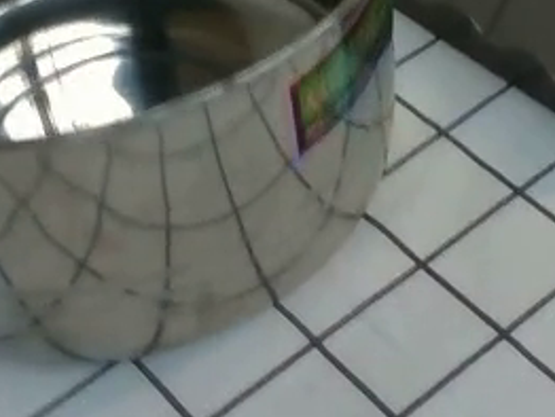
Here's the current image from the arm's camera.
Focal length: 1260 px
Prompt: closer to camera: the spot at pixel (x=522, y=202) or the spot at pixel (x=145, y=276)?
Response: The spot at pixel (x=145, y=276)

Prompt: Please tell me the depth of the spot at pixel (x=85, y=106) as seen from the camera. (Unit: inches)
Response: 19.3in

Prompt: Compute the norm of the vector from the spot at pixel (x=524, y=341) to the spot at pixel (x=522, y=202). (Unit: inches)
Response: 2.2in

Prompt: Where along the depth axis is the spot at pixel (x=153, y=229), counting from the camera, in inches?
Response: 14.3in

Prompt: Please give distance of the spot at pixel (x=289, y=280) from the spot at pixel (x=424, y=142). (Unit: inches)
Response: 3.2in

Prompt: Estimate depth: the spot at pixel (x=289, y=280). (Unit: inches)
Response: 16.5in

